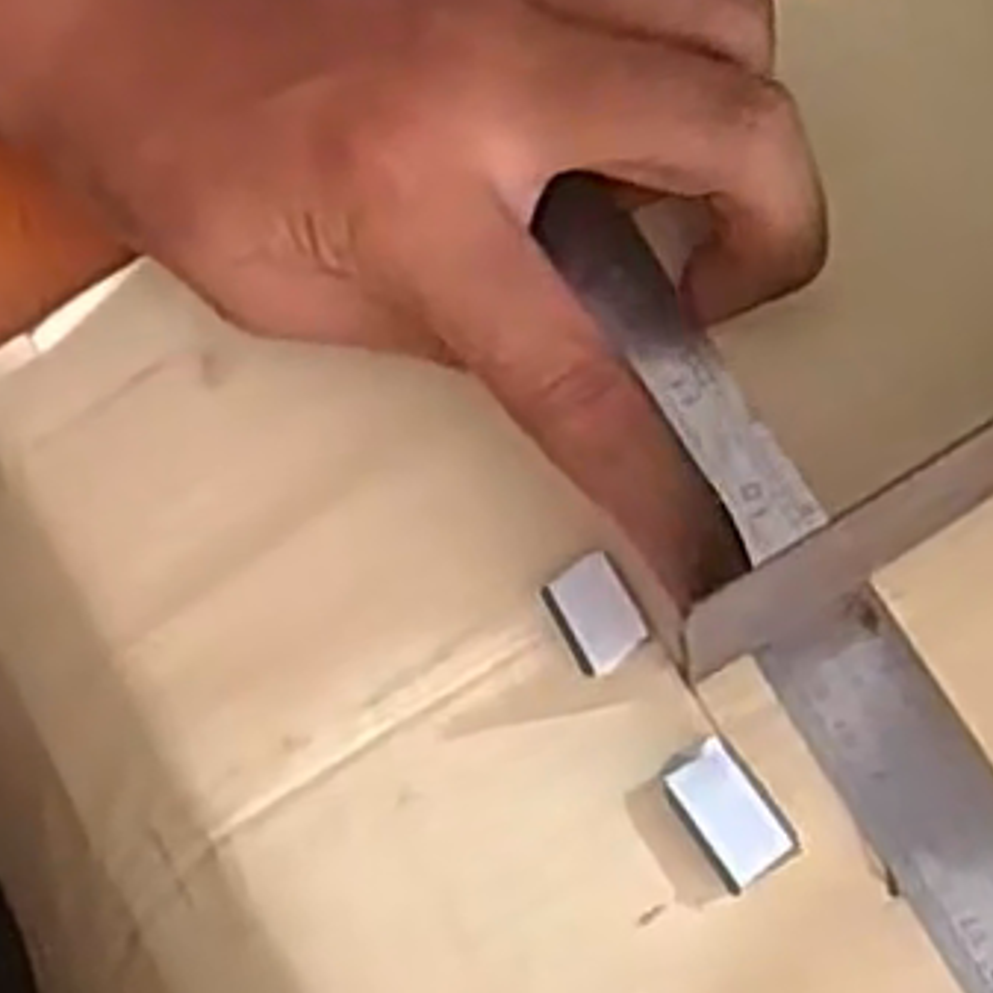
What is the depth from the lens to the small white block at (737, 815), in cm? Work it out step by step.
Edge pixels: (685, 750), (771, 875)
Actual size across the view ≈ 2.6 cm
Apparent size = √((771 - 685)² + (875 - 750)²) = 152 px
Focal length ≈ 1830 px
Distance from the camera = focal length × actual size / apparent size = 1830 × 2.6 / 152 = 31.3 cm
